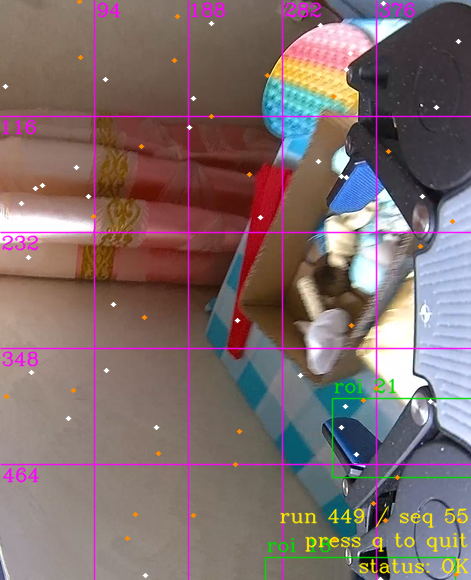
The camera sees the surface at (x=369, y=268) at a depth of twenty-five centimetres.
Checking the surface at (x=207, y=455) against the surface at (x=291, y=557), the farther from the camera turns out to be the surface at (x=207, y=455).
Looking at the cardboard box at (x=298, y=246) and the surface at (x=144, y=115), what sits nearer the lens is the cardboard box at (x=298, y=246).
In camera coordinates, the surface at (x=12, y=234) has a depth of thirty-six centimetres.
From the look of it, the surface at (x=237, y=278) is forty-eight centimetres from the camera.
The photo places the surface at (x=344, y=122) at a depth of twenty-six centimetres.
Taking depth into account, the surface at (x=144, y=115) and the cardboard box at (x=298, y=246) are eighty-one centimetres apart.
